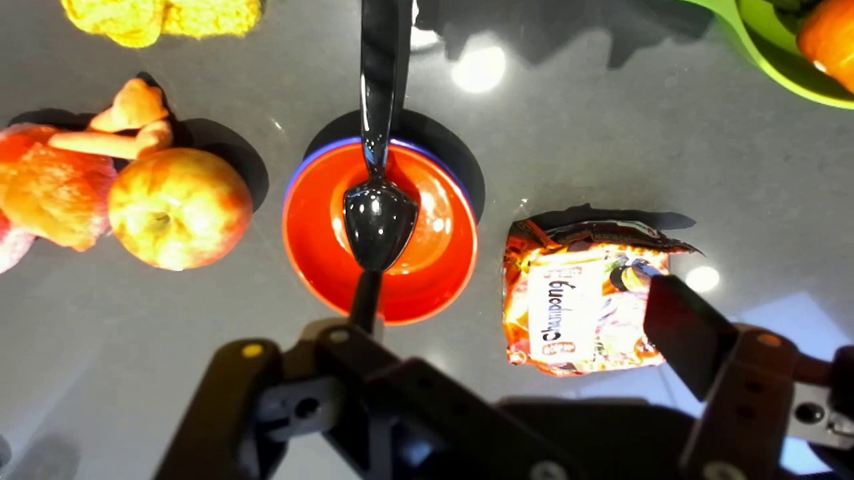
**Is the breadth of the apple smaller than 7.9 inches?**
yes

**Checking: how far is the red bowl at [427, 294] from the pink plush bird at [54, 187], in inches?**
Looks like 10.5 inches.

